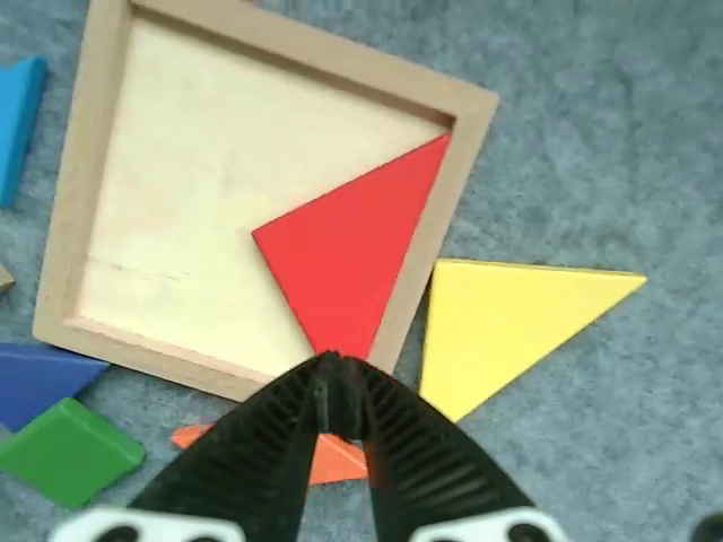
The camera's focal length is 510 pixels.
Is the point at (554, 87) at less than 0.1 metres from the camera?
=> No.
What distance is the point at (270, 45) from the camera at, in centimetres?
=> 15 centimetres.
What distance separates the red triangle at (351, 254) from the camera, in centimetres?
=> 16 centimetres.
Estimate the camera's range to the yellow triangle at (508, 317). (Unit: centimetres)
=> 17 centimetres.
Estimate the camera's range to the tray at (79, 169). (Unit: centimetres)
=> 16 centimetres.
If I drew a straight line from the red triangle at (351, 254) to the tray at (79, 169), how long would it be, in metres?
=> 0.09 metres.
